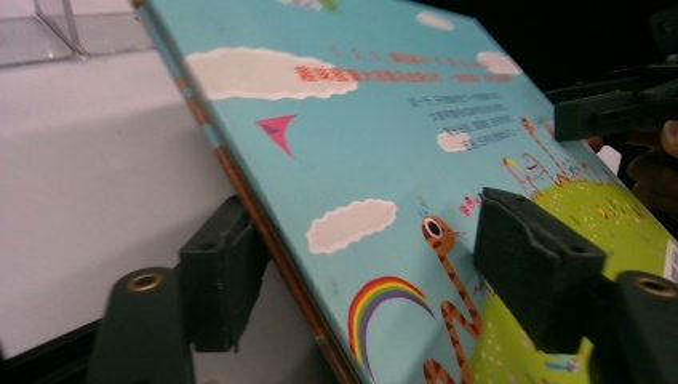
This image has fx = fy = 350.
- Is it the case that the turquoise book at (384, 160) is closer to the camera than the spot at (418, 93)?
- Yes.
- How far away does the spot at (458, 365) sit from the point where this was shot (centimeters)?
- Around 8.3 cm.
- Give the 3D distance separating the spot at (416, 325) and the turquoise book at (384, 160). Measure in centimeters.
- Straight line: 4.7 cm.
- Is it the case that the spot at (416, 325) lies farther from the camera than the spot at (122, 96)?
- No.
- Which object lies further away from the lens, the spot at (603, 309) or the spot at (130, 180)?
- The spot at (130, 180).
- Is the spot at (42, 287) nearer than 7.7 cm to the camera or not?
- No.
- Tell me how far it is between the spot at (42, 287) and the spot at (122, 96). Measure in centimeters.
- Around 12.3 cm, point to point.
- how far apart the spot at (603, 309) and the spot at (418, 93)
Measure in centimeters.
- Close to 11.5 cm.
